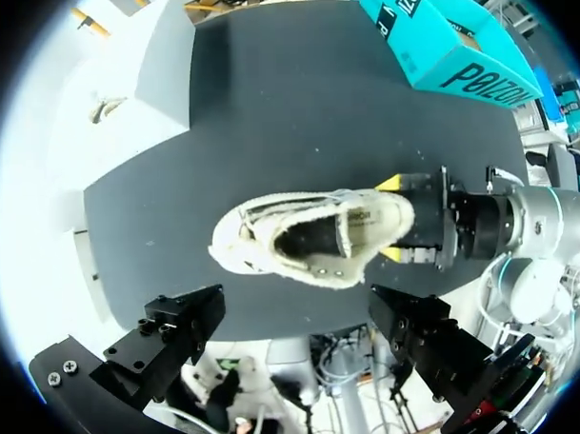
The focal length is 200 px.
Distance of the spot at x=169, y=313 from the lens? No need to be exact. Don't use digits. Sixty-two millimetres
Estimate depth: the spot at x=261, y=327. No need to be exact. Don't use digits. Three hundred millimetres
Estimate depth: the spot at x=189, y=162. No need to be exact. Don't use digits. Two hundred eighty-three millimetres
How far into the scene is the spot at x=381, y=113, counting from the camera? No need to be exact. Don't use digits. Two hundred sixty-three millimetres
